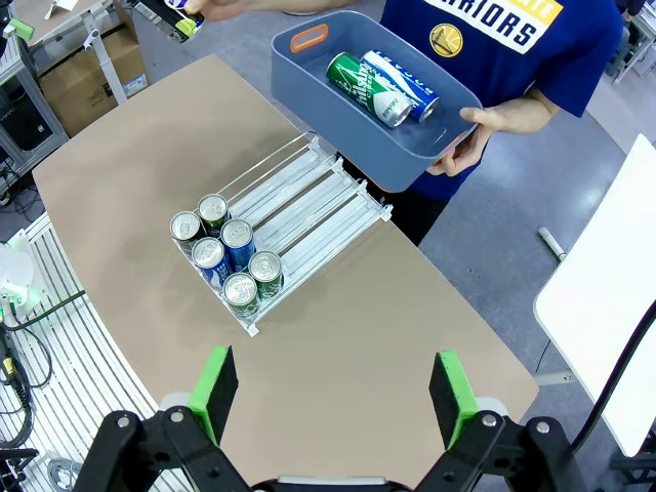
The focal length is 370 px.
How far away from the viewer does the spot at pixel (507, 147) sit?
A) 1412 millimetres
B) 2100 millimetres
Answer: B
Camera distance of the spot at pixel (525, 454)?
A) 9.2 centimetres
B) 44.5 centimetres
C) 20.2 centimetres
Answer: A
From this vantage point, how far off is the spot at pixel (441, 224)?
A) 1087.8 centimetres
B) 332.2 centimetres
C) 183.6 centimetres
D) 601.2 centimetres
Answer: C
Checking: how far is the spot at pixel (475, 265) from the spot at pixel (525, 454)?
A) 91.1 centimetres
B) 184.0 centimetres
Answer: B
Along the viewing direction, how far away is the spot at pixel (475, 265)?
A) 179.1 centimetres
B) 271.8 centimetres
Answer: A
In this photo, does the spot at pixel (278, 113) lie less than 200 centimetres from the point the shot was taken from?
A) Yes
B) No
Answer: A
